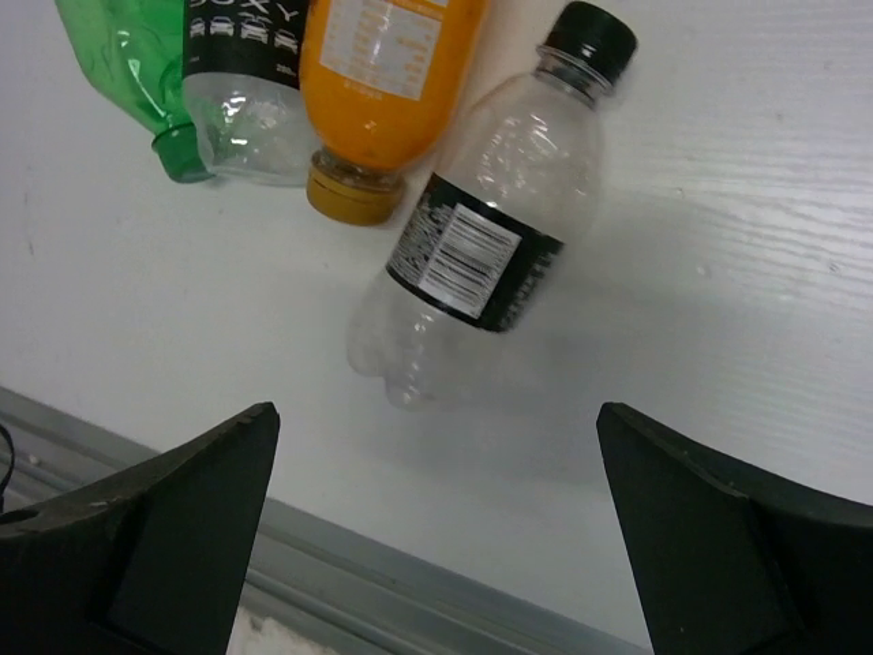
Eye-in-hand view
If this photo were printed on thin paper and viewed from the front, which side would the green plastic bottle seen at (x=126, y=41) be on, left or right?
left
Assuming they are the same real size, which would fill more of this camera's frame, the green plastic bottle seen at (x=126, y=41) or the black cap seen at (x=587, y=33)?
the black cap
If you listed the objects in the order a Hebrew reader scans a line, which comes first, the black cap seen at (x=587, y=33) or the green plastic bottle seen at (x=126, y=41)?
the black cap
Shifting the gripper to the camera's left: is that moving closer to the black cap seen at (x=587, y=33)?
no
